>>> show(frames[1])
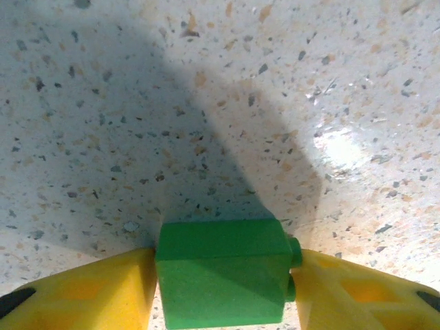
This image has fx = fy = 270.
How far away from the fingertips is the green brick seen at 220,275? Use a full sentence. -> The distance separating the green brick seen at 220,275 from the fingertips is 0.6 in.
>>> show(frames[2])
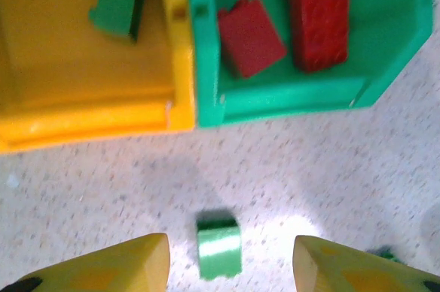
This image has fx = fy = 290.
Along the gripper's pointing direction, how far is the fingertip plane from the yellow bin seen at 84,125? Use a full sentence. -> Along the gripper's pointing direction, the yellow bin seen at 84,125 lies ahead of the fingertips by 3.2 in.
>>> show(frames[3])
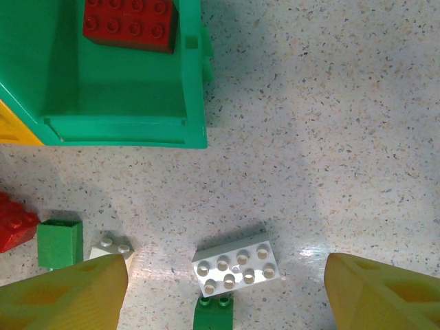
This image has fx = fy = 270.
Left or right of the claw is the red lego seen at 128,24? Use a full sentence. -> In the photo, the red lego seen at 128,24 is found to the left of the gripper.
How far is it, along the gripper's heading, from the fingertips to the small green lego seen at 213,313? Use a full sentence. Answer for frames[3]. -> Along the tool axis, the small green lego seen at 213,313 sits beyond the tool tip by 2.9 in.
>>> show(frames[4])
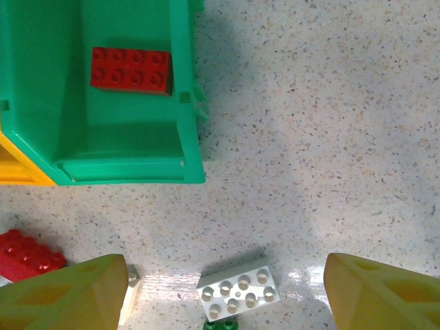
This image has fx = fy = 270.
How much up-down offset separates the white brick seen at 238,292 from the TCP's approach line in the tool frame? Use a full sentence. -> The TCP, moving up or down in the tool frame to center on the white brick seen at 238,292, needs to go 4.6 in down.
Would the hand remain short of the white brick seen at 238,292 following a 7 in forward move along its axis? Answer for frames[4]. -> nope
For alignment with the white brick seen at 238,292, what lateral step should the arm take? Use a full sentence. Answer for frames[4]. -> The left-right offset of the white brick seen at 238,292 with respect to the end effector is 0.5 in right.
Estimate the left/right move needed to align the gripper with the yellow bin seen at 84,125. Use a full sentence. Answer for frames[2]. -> In the left-right direction, the yellow bin seen at 84,125 is displaced from the claw by 3.3 in left.
